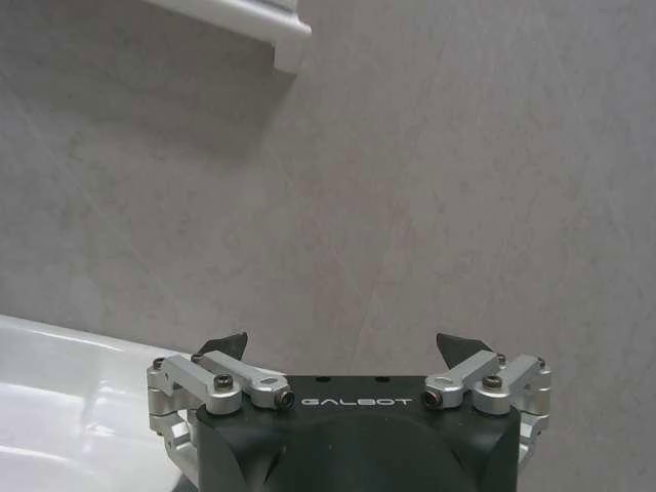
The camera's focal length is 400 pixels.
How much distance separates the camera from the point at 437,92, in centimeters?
40.2 cm
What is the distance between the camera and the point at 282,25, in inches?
11.9 in
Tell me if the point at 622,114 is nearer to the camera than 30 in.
yes
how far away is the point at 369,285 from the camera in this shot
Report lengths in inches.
17.3 in
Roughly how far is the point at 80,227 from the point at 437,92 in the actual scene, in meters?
0.382 m
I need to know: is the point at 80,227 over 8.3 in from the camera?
yes
